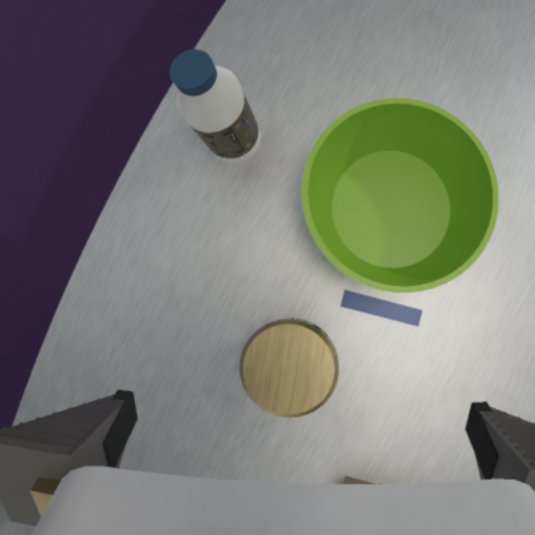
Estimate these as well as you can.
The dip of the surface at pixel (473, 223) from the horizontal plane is 77°.
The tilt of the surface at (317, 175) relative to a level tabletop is 79°.
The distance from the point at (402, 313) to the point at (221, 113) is 9 in.
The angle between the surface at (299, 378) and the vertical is 90°.
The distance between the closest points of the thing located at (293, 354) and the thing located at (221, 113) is 6 in.
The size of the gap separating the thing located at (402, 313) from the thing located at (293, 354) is 1 in.
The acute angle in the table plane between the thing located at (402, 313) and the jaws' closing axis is 13°.
